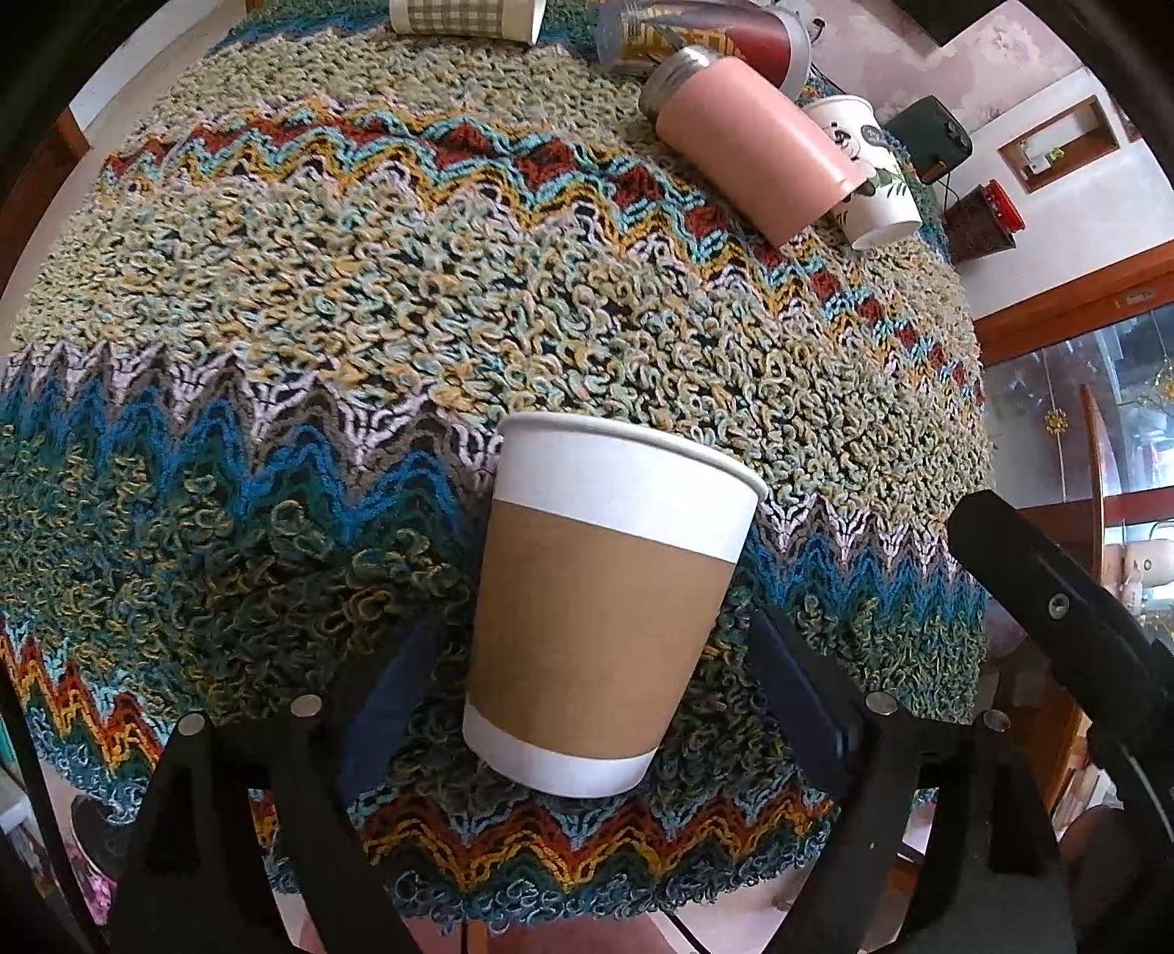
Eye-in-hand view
A grasp on the brown-sleeved white paper cup @ column 599, row 609 requires a jaw opening of about five centimetres.
The 3D distance between the multicolour zigzag looped-yarn cover @ column 308, row 309 and the brown-sleeved white paper cup @ column 599, row 609 comes to fourteen centimetres.
Looking at the multicolour zigzag looped-yarn cover @ column 308, row 309 and the brown-sleeved white paper cup @ column 599, row 609, what sits nearer the lens is the brown-sleeved white paper cup.
